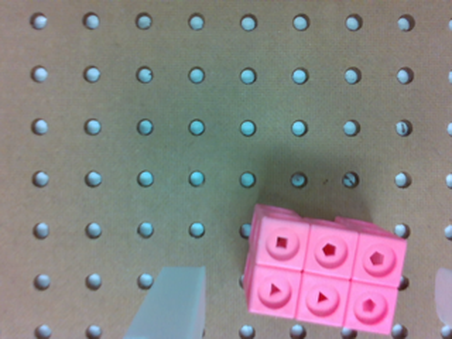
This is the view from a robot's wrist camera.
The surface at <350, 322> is 38 mm above the tabletop.
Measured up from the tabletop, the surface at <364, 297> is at 38 mm.
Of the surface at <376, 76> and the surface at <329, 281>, the surface at <329, 281> is higher.
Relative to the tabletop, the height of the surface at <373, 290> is 39 mm.
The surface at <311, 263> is 39 mm above the tabletop.
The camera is 213 mm above the tabletop.
